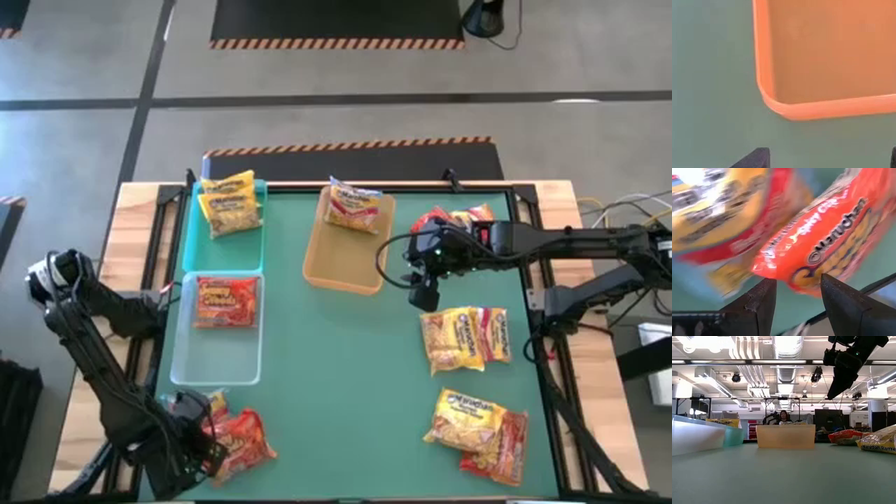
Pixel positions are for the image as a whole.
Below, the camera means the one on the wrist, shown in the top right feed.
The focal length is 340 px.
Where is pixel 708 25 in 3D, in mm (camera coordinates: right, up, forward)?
(-63, 49, 292)

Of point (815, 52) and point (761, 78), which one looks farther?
point (815, 52)

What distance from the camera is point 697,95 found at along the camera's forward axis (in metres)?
0.27

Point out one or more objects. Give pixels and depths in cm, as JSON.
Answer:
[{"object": "shallow orange plastic tray", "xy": [871, 102], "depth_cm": 20.4}]

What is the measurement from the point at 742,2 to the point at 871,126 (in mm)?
152

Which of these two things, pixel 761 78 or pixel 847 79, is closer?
pixel 761 78

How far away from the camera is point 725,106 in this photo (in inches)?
10.49

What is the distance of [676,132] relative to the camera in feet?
0.85

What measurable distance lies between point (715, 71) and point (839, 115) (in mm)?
105

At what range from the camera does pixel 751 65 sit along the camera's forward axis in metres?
0.28

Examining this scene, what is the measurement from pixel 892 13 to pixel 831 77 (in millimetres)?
83

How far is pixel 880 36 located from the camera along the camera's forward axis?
288 millimetres

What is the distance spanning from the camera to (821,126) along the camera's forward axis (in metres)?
0.26

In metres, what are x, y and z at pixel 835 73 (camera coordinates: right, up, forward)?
(0.043, 0.008, 0.275)

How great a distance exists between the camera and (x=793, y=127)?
0.26 meters

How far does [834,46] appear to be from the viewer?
0.28 meters

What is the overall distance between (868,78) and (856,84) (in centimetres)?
1.2
